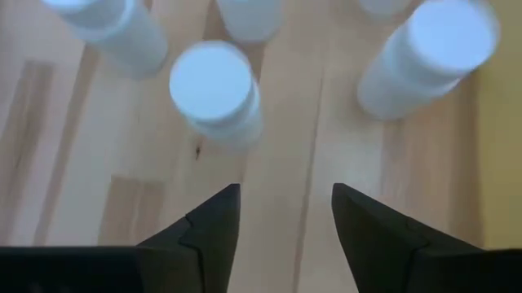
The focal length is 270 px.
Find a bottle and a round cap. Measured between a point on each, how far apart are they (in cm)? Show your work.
Bottle: pixel (441, 45), depth ≈ 10.8 cm
Round cap: pixel (452, 28), depth ≈ 11.0 cm
Offset across the image ≈ 0.9 cm
Depth offset = 11.0 − 10.8 = 0.2 cm
Distance = √(offset across the image² + depth offset²) = √(0.9² + 0.2²) = 0.9 cm
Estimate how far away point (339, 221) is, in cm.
9.7
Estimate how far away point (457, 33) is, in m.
0.109
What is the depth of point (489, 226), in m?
0.161
